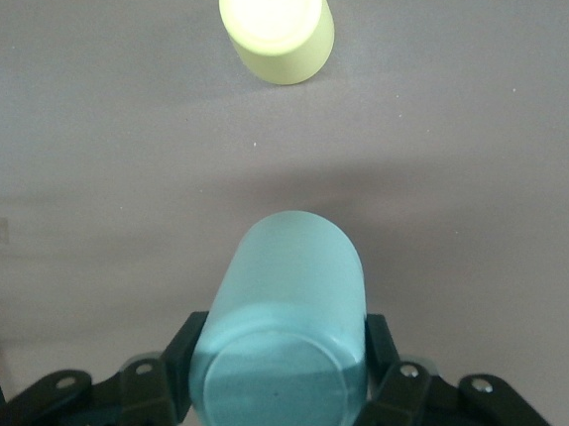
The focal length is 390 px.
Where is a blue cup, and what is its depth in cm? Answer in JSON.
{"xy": [279, 359], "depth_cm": 11.6}
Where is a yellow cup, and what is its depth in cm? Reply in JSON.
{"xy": [277, 17], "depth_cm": 20.7}
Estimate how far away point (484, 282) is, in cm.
32.2
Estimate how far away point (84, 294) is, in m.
0.33
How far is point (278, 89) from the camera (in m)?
0.30
